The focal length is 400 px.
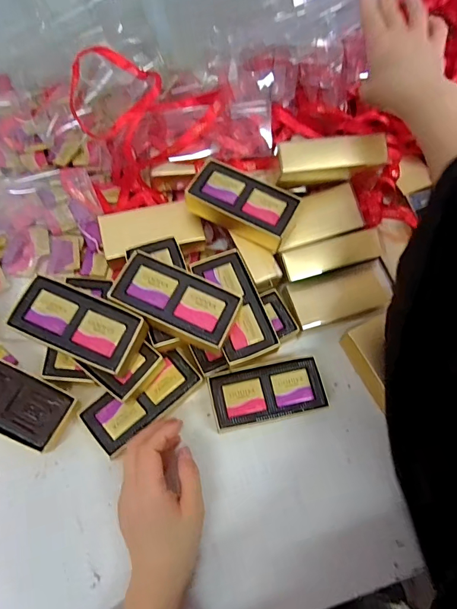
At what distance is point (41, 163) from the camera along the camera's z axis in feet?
1.676

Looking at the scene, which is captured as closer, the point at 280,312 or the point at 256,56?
the point at 280,312

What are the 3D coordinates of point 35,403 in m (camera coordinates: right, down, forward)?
(-0.188, 0.097, 0.389)

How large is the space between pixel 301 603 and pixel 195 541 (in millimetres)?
128

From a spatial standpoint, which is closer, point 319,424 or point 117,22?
point 319,424

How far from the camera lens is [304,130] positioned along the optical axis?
1.629 ft

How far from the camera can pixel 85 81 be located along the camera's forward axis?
1.622ft

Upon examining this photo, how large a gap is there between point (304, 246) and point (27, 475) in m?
0.376

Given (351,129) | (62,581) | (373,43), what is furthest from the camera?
(351,129)

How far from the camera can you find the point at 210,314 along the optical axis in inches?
14.32

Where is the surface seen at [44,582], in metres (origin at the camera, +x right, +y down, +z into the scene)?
(-0.166, 0.251, 0.361)

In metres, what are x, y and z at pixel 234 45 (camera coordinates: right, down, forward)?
(0.008, -0.377, 0.581)

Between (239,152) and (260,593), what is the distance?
462 mm

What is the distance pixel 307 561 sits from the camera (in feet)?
1.254

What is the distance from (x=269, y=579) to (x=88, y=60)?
60.3 centimetres

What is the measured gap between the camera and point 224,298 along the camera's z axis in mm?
370

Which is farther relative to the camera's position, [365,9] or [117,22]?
[117,22]

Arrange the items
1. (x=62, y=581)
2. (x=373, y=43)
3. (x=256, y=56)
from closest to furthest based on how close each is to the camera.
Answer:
(x=62, y=581) < (x=373, y=43) < (x=256, y=56)

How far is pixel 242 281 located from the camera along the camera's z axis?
41.3 centimetres

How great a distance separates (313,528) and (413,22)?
0.515m

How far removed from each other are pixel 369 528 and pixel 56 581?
0.967 feet

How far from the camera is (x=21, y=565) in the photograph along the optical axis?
1.197ft

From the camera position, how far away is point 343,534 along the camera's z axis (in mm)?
388
